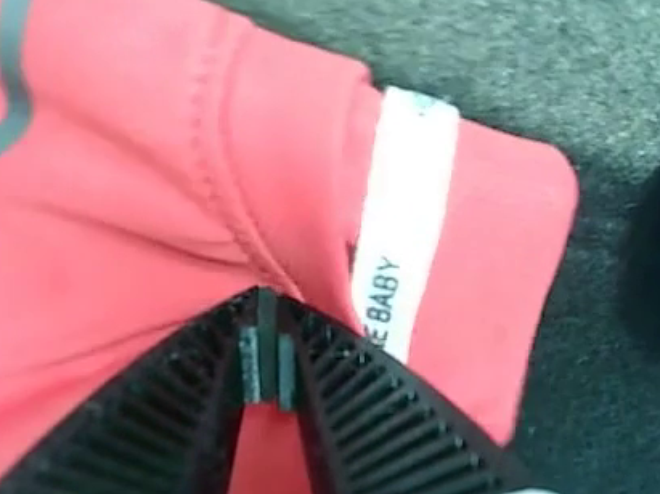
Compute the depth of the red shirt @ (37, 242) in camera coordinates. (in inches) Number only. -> 5.0
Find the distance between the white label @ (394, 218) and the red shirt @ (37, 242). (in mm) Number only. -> 63
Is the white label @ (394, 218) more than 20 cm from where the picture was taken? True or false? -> False
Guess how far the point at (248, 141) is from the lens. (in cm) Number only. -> 12.0
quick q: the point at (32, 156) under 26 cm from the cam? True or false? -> True
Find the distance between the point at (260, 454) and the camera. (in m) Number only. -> 0.136
